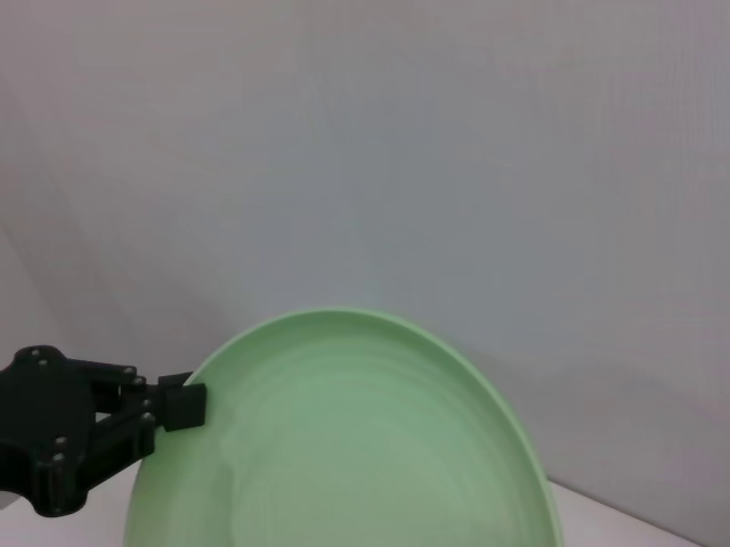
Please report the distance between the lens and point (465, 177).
0.433 meters
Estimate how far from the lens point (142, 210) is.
0.741 meters
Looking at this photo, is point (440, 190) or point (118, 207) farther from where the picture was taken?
point (118, 207)
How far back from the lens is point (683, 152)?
0.337 meters
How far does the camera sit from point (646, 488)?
0.463 meters
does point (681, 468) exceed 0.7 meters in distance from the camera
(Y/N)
N
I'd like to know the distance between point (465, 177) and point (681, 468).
0.226 meters
